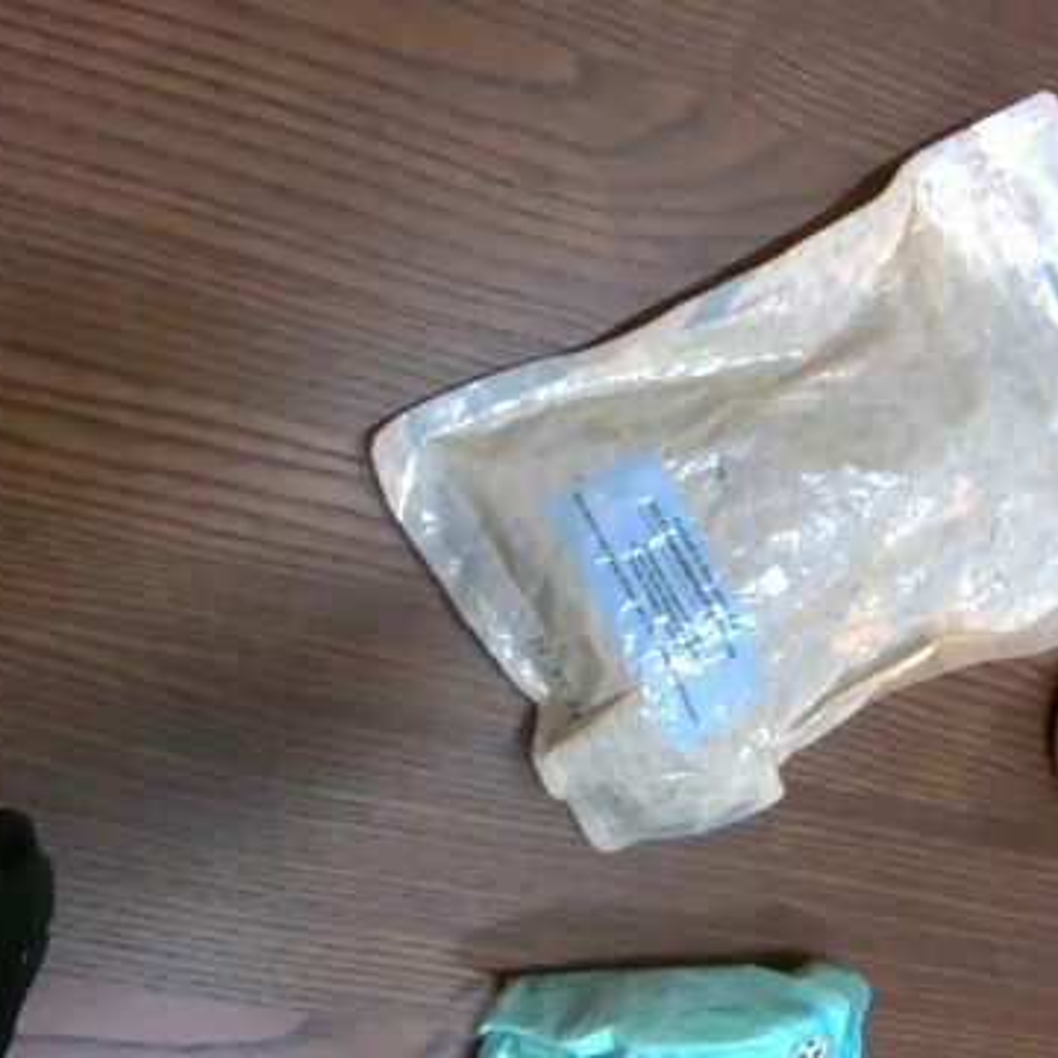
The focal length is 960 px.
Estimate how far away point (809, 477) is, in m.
0.264
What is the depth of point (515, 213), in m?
0.271
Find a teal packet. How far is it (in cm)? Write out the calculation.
Location: (686, 1012)
Edges: (492, 1010), (862, 1010)
Size in the image = 862 - 492 = 370 px
Real size: about 11.2 cm
Distance = focal length * real size / size in the image = 960 * 11.2 / 370 = 29.1 cm
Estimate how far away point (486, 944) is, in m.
0.282
